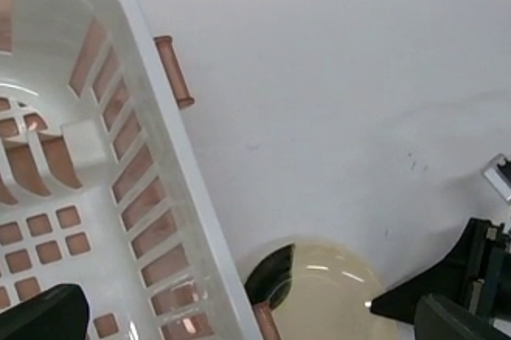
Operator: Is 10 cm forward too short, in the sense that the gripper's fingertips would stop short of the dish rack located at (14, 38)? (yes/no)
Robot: Yes
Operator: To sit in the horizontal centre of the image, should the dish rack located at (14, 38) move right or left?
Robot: Right
